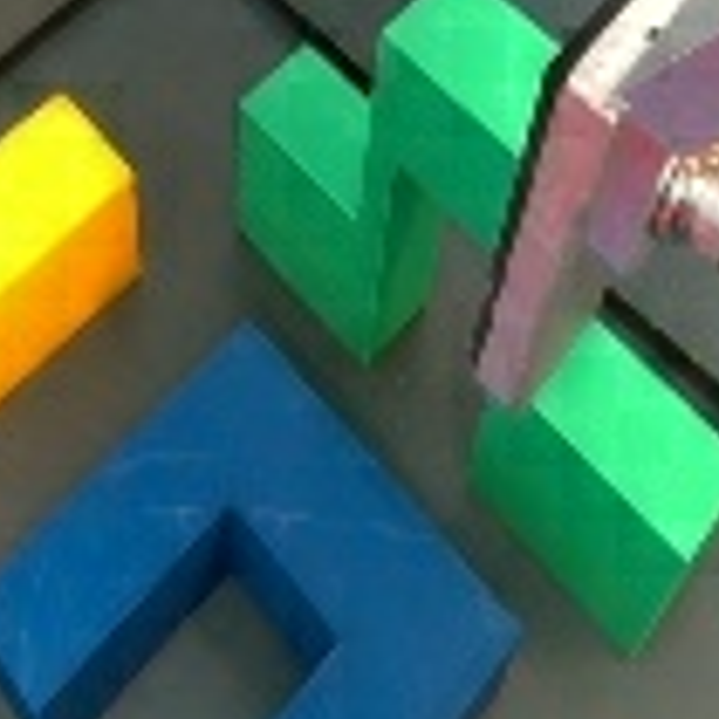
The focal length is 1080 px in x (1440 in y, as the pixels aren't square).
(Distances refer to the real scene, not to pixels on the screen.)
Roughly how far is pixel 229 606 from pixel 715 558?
0.463ft

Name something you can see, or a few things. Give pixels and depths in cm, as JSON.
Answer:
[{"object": "blue U-block", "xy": [400, 633], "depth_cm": 27.2}]

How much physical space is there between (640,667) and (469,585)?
6.1 cm

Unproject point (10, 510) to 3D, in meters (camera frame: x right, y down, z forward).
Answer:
(-0.103, 0.033, 0.306)

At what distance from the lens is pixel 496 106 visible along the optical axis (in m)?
0.259

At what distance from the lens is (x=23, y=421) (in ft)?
1.047

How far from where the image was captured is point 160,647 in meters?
0.294

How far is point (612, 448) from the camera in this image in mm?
286

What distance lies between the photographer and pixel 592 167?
0.118 m

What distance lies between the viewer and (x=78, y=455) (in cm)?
31.6

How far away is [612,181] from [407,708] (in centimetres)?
16.3

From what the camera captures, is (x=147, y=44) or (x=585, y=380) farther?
(x=147, y=44)

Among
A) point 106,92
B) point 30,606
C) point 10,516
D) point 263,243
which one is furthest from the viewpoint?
point 106,92

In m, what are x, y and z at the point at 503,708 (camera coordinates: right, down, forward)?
(0.038, 0.070, 0.299)

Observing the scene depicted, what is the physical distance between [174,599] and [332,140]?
0.111m

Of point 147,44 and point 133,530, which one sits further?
point 147,44

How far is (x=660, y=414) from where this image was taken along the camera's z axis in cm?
29.2

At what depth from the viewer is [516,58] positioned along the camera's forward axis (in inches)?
10.44
